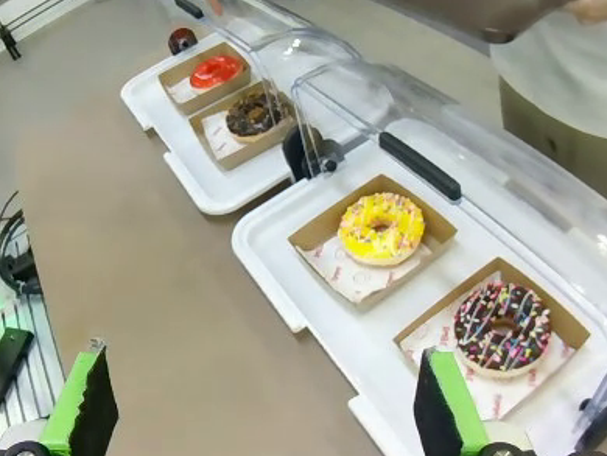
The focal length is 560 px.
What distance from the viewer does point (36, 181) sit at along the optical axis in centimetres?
91.3

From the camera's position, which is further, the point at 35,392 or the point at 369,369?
the point at 35,392

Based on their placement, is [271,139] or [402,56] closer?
[271,139]

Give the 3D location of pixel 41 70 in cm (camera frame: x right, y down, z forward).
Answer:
(-166.5, -101.4, 324.9)

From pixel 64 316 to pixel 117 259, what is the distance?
0.107 metres

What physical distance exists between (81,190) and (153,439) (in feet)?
1.529

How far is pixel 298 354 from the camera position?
0.577 metres

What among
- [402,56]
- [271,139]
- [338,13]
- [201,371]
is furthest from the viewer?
[338,13]

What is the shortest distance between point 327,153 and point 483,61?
5.996 feet

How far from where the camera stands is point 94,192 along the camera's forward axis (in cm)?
84.4

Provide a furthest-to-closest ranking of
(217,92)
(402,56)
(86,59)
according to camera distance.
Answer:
(86,59), (402,56), (217,92)

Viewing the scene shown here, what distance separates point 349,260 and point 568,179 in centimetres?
27.1

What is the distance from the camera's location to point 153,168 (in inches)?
33.20

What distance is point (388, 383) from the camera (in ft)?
1.711

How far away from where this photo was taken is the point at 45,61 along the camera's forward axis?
10.978 ft

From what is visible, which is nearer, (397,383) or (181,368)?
(397,383)

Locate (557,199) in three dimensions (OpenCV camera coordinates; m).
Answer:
(0.196, -0.020, 0.404)

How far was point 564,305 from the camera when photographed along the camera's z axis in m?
0.500

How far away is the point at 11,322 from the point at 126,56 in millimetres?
2457

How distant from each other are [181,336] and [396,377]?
0.822 feet

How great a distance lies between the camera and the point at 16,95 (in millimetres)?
3140

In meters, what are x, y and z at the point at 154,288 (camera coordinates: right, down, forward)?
(-0.184, 0.076, 0.685)

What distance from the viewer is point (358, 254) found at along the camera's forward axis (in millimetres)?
609
